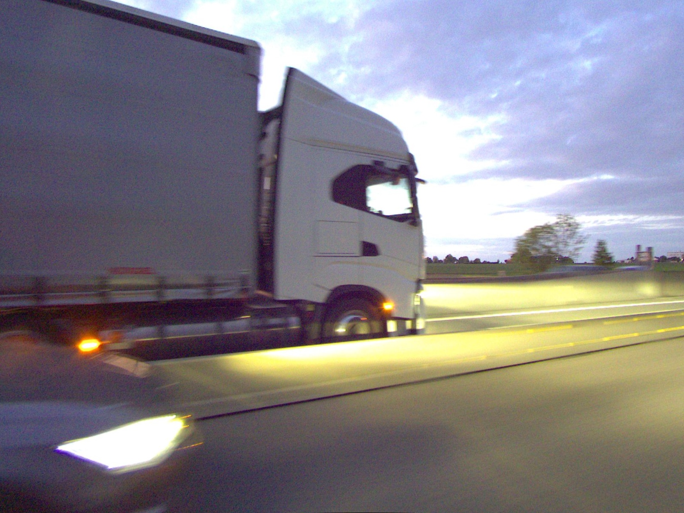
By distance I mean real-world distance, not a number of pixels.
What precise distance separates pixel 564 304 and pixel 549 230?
39.4 meters

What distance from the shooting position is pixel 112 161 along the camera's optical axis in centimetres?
451

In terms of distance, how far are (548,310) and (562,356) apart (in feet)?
22.0

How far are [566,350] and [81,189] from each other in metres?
6.86

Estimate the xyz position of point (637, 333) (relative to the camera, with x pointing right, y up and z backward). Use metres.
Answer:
(5.55, -1.40, -7.59)

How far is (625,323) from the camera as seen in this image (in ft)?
24.4

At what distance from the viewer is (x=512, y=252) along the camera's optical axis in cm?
5163

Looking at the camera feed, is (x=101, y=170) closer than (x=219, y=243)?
Yes

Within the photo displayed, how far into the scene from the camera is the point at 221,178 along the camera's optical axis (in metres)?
5.11

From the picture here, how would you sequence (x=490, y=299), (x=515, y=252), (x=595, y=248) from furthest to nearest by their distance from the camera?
(x=595, y=248) > (x=515, y=252) > (x=490, y=299)

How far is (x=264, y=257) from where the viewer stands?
5.34 metres

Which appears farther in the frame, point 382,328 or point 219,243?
point 382,328

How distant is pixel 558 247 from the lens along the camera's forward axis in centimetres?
4932

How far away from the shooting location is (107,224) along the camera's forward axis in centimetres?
450

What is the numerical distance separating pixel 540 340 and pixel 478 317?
4.60 m

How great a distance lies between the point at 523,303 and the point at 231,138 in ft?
36.2

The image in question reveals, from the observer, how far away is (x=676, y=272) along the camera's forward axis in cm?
1835

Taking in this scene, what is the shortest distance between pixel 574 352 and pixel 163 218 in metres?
6.35

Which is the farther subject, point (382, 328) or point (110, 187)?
point (382, 328)

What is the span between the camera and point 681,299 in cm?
1643

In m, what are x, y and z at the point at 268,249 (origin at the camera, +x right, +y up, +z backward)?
(-0.92, 0.08, -5.37)

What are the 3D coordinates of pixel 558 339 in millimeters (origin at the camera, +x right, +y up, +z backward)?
(3414, -1254, -6414)

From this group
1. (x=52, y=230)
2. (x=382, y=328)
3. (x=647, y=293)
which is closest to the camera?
(x=52, y=230)
